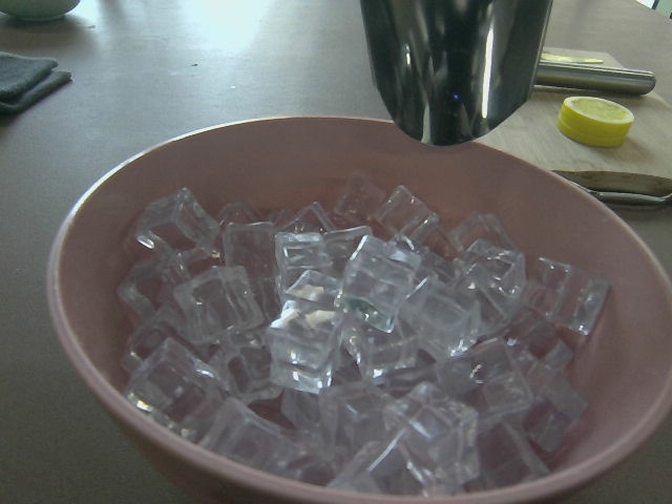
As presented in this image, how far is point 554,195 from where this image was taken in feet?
0.706

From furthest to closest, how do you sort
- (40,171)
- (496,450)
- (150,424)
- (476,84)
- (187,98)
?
(187,98), (40,171), (476,84), (496,450), (150,424)

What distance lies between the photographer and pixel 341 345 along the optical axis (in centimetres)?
17.7

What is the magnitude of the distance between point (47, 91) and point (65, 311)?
419mm

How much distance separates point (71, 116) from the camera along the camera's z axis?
43.2cm

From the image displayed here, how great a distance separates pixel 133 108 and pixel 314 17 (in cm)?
38.8

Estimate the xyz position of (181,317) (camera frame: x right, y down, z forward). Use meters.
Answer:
(-0.060, 0.024, 0.187)

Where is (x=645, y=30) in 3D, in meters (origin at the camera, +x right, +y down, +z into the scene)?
(0.526, -0.382, 0.826)

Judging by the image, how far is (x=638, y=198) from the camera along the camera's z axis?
0.377 m

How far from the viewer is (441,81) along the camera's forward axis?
8.41 inches

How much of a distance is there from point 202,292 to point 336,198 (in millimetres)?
95

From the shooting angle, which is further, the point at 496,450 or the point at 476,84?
the point at 476,84

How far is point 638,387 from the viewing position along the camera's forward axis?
0.495 feet

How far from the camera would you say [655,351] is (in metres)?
0.151

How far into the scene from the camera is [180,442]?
106 millimetres

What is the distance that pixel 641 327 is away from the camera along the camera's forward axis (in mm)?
165

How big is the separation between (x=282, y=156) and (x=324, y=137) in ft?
0.077

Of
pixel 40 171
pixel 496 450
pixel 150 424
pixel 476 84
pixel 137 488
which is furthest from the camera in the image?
pixel 40 171

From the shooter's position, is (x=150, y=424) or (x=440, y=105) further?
(x=440, y=105)

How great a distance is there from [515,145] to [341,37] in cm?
35.4

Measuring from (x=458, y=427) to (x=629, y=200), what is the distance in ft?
1.021

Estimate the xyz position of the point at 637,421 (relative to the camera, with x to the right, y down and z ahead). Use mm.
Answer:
(78, 43, 126)

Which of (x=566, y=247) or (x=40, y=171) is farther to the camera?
(x=40, y=171)
